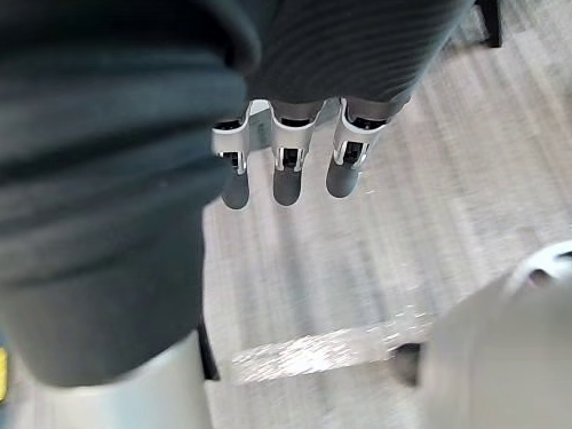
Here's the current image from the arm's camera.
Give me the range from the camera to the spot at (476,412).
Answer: roughly 18.5 centimeters
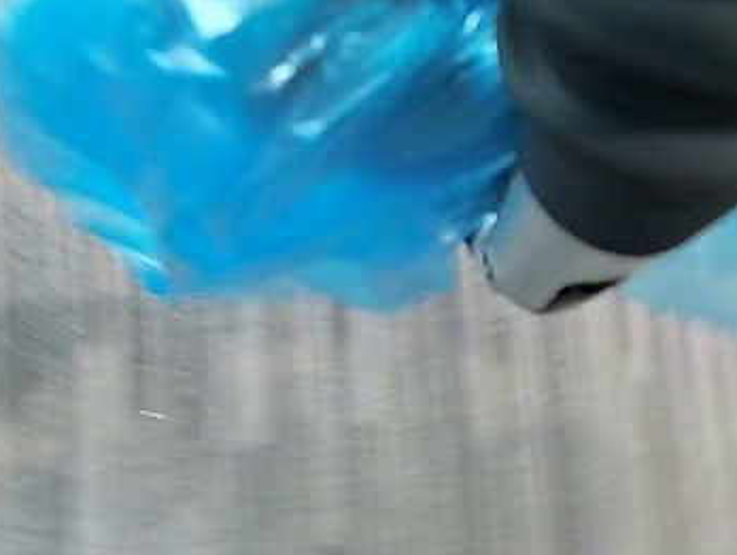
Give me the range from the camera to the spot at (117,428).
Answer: roughly 55.9 centimeters
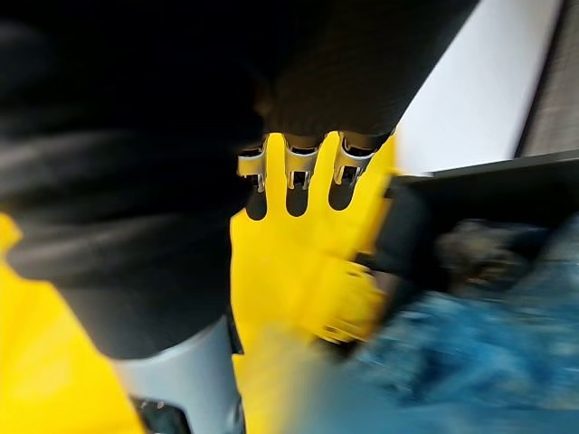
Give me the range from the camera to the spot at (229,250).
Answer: roughly 6.9 centimeters
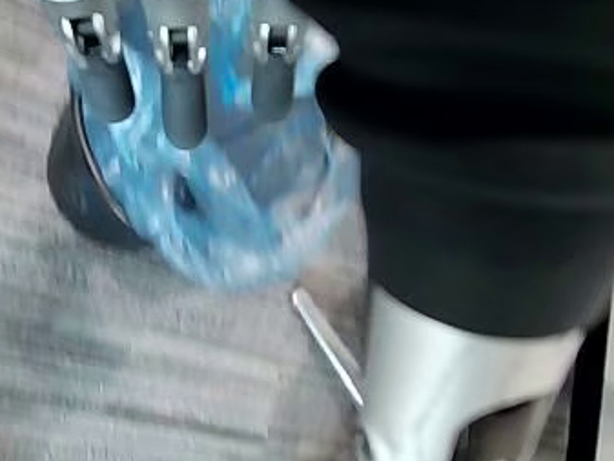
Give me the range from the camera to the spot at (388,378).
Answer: roughly 6.9 centimeters
